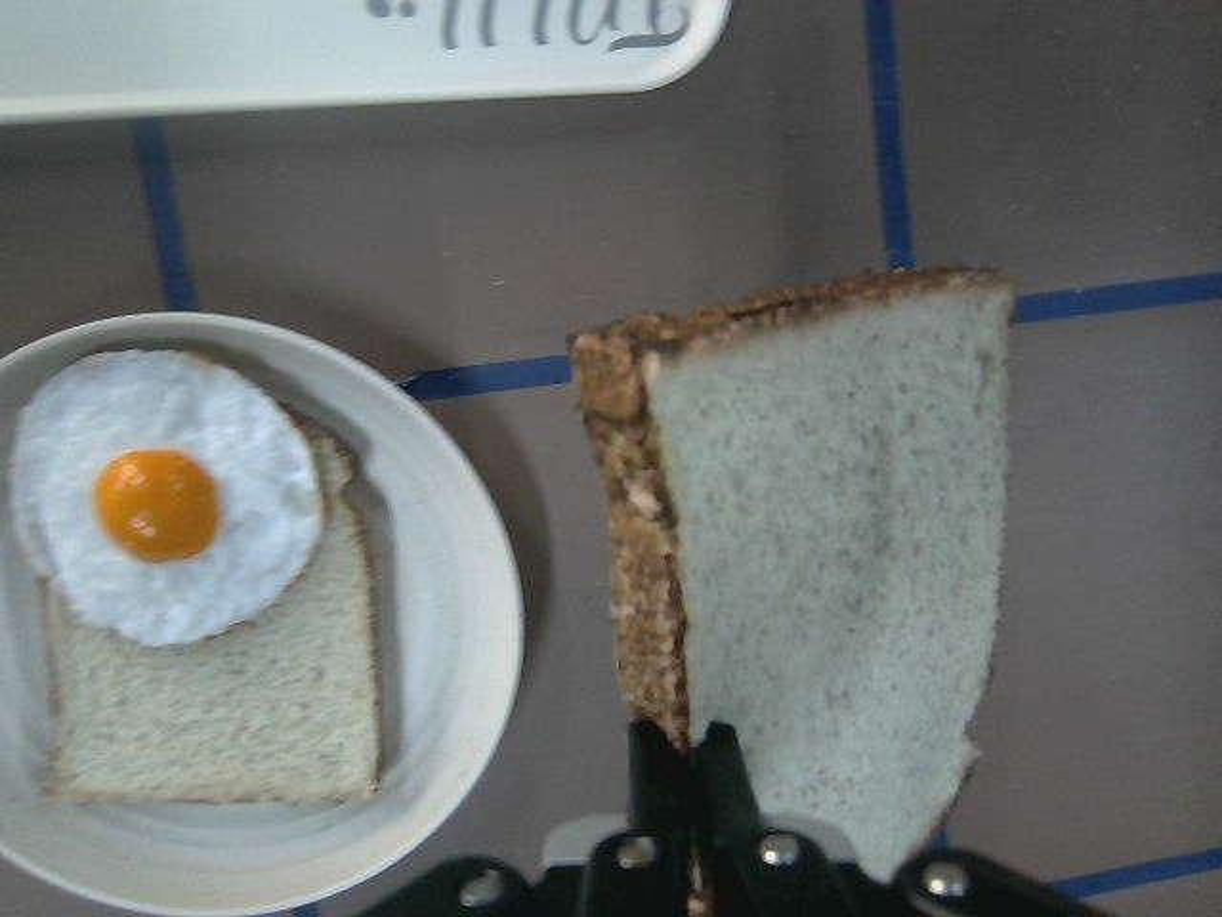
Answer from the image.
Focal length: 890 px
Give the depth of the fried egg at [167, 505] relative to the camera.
0.265m

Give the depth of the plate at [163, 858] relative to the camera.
0.298m

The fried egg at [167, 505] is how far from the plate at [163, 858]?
0.127m

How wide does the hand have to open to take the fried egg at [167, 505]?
0.093m

